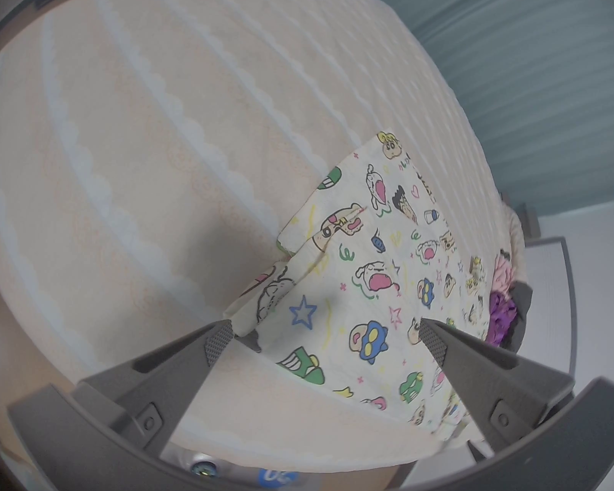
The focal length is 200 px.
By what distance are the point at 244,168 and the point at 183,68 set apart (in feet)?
0.37

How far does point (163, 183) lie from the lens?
0.11 m

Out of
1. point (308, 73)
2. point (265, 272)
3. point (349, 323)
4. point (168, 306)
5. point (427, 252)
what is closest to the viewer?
point (168, 306)

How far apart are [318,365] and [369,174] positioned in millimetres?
202

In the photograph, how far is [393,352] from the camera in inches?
7.64

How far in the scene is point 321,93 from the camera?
19.5cm

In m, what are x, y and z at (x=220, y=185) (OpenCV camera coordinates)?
(-0.063, -0.042, 0.133)

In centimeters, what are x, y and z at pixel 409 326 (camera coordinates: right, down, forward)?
(12.2, 10.2, 21.5)

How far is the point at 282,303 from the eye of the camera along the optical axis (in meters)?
0.14

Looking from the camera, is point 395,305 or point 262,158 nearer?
point 262,158

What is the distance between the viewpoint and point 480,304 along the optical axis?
1.281 feet

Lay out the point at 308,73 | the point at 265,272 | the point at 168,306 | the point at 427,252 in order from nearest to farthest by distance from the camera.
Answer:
1. the point at 168,306
2. the point at 265,272
3. the point at 308,73
4. the point at 427,252

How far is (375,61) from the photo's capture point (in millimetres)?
283

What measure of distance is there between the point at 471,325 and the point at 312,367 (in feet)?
1.41

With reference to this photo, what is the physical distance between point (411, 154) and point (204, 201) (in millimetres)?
319

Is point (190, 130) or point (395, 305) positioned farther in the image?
point (395, 305)

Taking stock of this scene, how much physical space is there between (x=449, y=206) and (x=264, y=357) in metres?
0.42

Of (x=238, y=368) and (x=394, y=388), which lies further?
(x=394, y=388)

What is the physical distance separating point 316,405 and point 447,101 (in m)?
0.95

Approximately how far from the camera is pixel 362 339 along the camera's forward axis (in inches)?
6.85

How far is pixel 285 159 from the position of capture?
0.536ft

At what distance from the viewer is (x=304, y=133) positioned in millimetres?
177

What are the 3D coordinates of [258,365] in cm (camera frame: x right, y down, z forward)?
(-3.5, 8.4, 12.7)
